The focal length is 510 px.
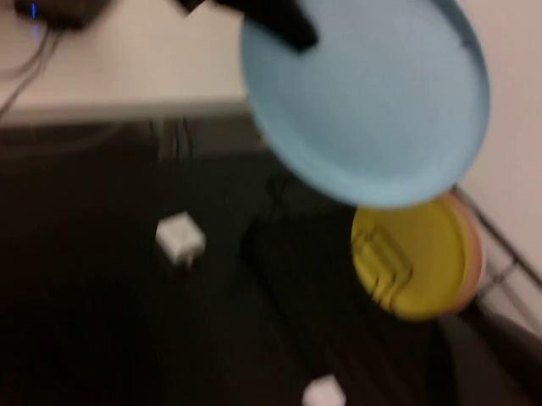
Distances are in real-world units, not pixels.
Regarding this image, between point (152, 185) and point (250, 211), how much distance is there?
0.15m

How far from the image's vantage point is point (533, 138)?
26.67 inches

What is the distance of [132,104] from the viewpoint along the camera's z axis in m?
0.82

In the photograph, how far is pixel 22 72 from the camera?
2.577 feet

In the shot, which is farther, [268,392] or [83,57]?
[83,57]

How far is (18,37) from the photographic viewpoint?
0.83 m

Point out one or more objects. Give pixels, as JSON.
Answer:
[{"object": "plate", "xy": [373, 101]}]

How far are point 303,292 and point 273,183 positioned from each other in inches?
8.01

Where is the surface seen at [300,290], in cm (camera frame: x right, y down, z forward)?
(4.2, 10.3, 69.5)

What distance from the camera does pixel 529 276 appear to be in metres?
0.73

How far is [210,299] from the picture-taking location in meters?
0.65

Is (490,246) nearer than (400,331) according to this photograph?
No

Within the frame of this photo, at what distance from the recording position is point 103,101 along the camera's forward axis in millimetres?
799

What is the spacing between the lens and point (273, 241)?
29.01 inches

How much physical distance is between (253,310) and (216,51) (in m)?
0.55

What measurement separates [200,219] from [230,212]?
0.162 feet

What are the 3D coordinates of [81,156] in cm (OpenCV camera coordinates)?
(-26.8, -8.3, 74.0)

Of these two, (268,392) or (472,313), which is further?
(472,313)
